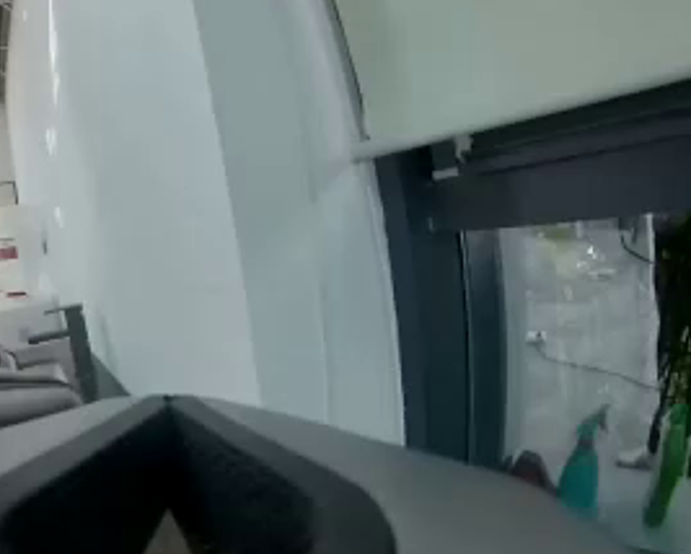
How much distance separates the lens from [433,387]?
55.7cm

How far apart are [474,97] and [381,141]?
0.109 metres

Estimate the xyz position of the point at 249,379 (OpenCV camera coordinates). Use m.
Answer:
(-0.088, 0.102, 0.381)

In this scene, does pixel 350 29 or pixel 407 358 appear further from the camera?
pixel 407 358

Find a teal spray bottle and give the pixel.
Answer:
(586, 459)

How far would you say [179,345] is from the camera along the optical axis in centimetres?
49.1

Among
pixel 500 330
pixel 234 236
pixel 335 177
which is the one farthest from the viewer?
pixel 500 330

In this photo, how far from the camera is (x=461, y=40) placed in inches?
13.82

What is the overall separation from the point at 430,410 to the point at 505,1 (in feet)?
1.553

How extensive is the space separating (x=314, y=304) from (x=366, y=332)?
94 mm

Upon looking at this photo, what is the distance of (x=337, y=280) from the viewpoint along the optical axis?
448 mm

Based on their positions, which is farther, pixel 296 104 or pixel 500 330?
pixel 500 330

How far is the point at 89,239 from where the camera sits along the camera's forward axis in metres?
0.769

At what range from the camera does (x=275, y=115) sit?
1.241 feet

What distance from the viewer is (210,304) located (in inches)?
15.90

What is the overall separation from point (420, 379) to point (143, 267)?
41.8 cm

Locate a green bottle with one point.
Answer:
[669, 459]

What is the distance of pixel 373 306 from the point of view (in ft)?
1.630

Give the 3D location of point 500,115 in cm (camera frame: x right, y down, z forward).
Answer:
(14.6, -13.6, 35.4)
